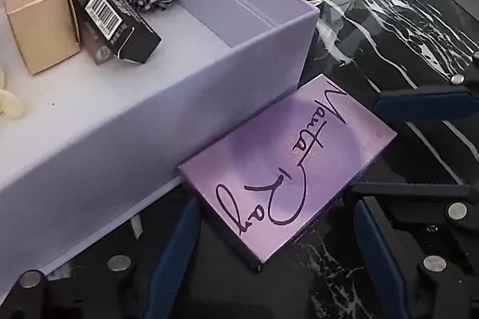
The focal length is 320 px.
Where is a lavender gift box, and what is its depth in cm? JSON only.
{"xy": [267, 177], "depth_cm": 12.2}
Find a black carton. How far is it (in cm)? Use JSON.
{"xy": [99, 5], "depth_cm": 14.3}
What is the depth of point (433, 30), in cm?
24.5
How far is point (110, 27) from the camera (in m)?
0.140
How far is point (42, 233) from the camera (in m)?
0.081
